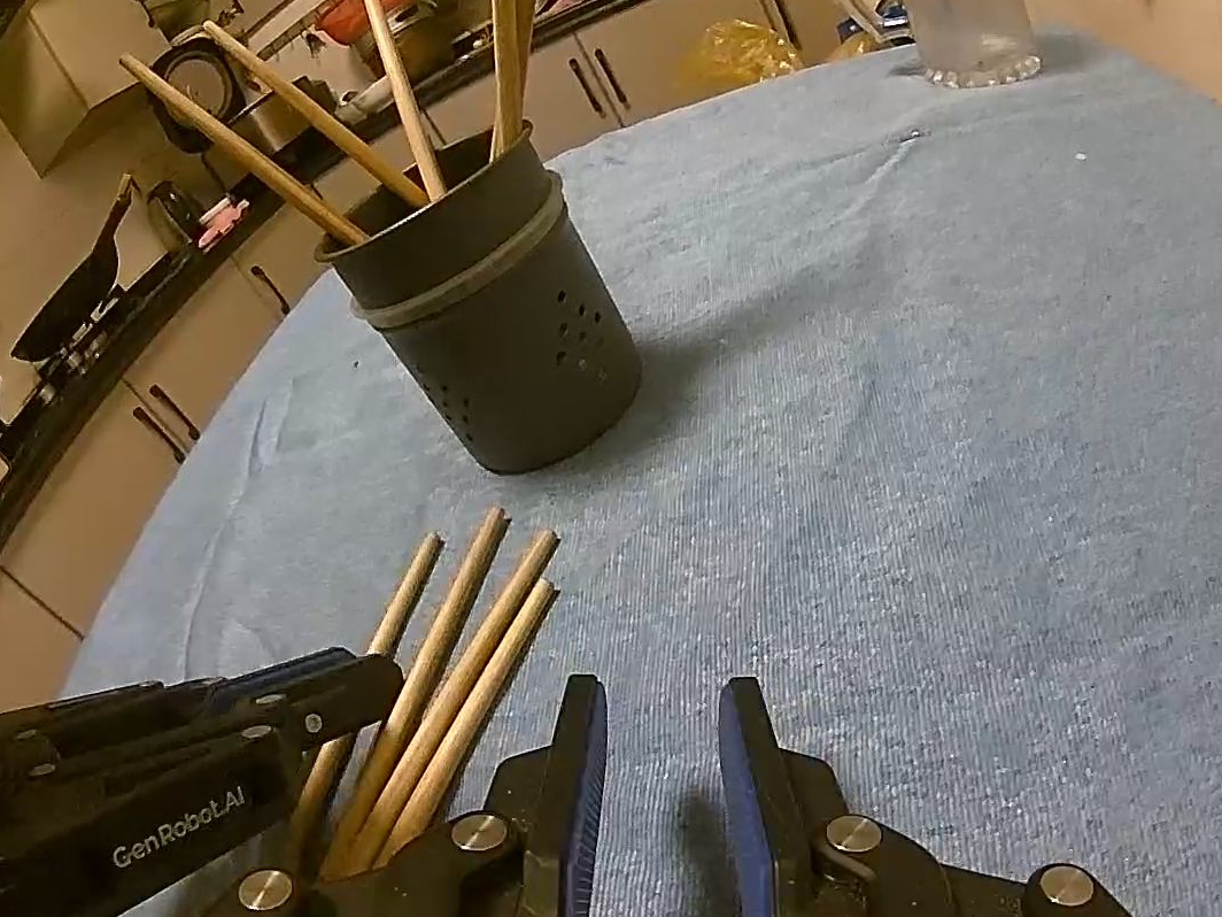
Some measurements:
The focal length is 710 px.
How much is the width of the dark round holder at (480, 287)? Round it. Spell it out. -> seven centimetres
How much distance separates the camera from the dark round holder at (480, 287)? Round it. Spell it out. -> nineteen centimetres
